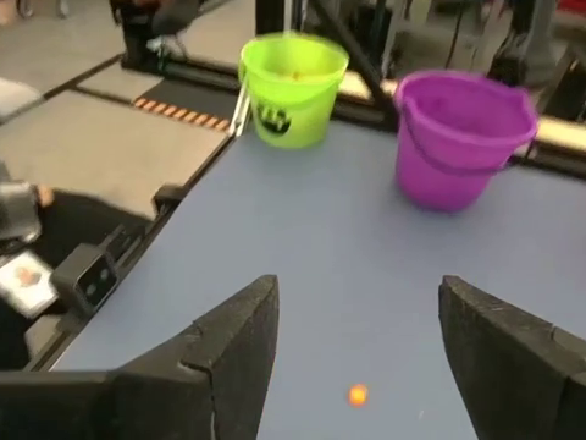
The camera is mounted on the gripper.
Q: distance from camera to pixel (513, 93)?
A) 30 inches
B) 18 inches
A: B
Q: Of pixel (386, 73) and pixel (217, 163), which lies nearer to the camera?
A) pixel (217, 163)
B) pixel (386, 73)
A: A
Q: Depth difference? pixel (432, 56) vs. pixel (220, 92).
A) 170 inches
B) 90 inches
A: B
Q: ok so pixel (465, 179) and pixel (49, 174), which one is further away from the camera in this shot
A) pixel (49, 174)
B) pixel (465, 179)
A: A
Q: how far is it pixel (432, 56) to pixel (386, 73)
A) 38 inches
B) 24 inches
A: B
